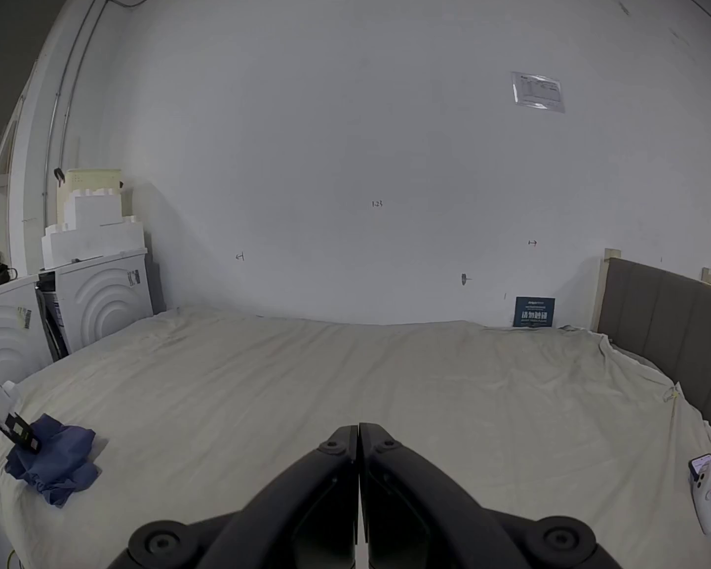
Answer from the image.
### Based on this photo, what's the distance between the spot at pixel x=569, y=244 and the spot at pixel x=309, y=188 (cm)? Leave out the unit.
107.1

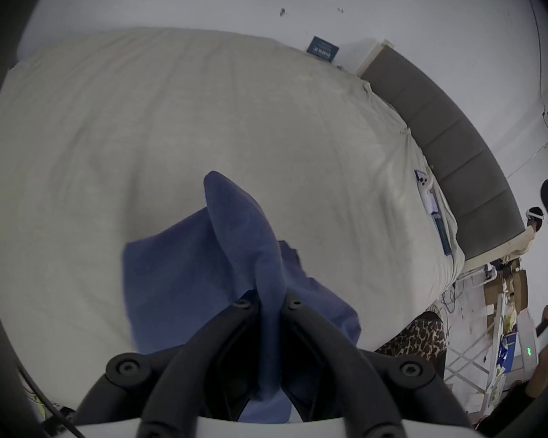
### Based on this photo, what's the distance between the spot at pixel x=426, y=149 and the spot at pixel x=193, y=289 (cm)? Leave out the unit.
89.9

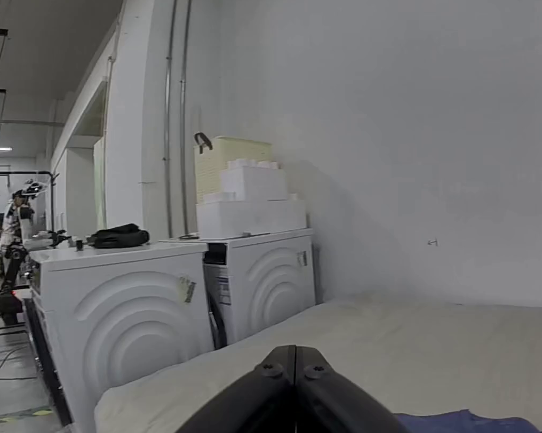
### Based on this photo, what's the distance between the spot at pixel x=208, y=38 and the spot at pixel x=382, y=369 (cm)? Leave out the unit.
251.3

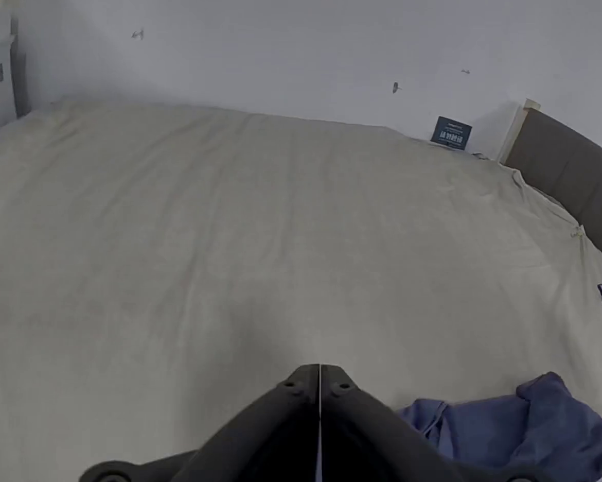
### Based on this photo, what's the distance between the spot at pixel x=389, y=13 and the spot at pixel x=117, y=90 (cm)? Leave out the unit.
104.8

